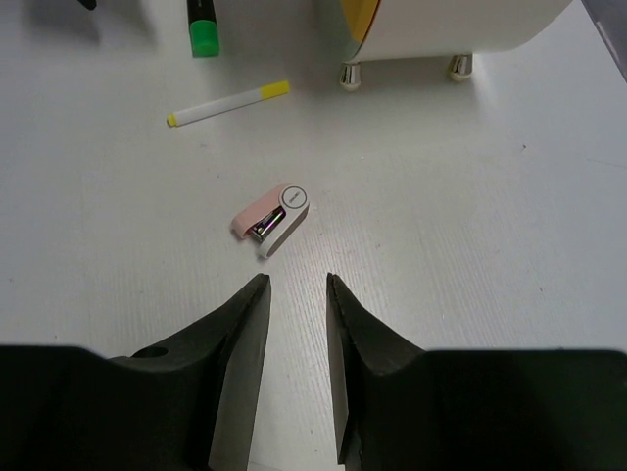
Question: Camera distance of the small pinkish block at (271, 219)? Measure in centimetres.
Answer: 32.4 cm

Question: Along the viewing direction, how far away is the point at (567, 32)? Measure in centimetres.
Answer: 47.1 cm

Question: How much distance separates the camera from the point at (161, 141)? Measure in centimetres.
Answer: 35.8 cm

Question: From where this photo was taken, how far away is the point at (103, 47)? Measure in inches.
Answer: 15.1 in

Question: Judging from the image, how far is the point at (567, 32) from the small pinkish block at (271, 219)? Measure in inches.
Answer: 17.7 in

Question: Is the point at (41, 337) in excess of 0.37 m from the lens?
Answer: nope

